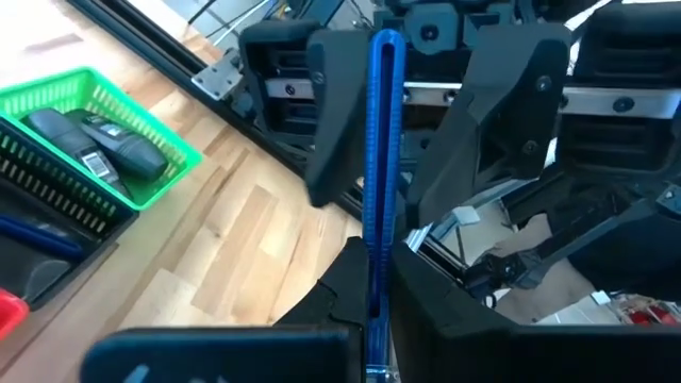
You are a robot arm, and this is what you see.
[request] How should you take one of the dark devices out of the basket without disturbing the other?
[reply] Grip it gently around its body and lift it straight up, clear of the one beside it.
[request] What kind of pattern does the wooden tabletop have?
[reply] Staggered wood planks
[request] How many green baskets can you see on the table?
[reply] There is one green basket.
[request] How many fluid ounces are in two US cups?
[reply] Two US cups make 16 fluid ounces.
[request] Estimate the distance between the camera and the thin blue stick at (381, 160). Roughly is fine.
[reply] 94 millimetres.
